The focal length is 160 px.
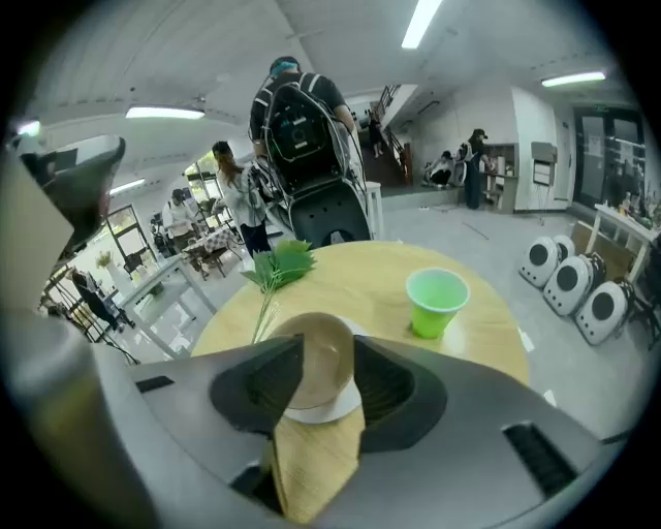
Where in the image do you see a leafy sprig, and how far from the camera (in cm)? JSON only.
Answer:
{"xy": [276, 268], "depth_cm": 34.8}

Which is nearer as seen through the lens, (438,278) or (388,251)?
(438,278)

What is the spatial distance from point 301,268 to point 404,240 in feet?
5.980

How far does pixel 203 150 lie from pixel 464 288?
5.113 metres

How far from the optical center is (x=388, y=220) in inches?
100.72

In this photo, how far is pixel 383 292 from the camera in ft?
0.909

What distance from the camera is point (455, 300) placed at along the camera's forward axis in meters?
0.154

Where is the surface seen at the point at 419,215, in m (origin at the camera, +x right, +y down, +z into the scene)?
(1.598, -0.789, 2.515)

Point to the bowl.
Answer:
[320,373]

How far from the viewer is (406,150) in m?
3.881

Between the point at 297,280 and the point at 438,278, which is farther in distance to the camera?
the point at 297,280

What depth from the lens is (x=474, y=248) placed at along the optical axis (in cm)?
137.2

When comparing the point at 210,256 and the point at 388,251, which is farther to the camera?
the point at 210,256

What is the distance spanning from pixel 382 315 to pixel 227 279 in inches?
93.98

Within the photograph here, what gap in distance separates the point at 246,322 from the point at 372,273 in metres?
0.289

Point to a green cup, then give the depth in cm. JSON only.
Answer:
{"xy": [437, 301], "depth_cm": 18.2}

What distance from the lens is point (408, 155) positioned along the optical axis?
3.942 m

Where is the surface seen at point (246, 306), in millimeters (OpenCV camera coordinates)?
(-199, 111, 333)

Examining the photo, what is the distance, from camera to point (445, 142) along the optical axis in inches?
120.52

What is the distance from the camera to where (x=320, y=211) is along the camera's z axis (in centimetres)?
68.6
